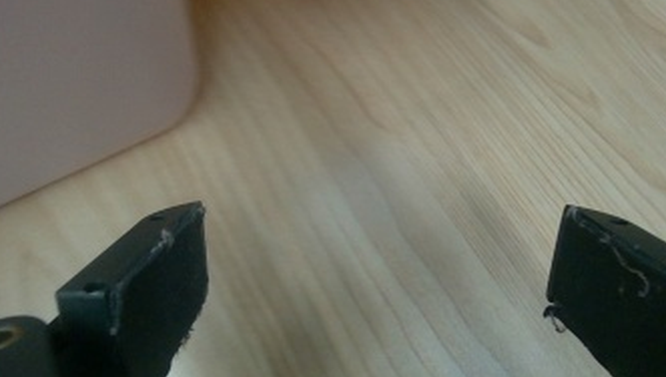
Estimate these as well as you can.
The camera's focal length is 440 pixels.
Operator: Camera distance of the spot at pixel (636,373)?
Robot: 7.2 cm
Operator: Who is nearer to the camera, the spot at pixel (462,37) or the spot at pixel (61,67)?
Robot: The spot at pixel (61,67)
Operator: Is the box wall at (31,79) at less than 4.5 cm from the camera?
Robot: No
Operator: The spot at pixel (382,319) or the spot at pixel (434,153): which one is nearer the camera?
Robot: The spot at pixel (382,319)
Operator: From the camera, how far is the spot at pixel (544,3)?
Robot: 21.4 cm
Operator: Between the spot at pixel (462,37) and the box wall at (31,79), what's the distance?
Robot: 16.4 cm
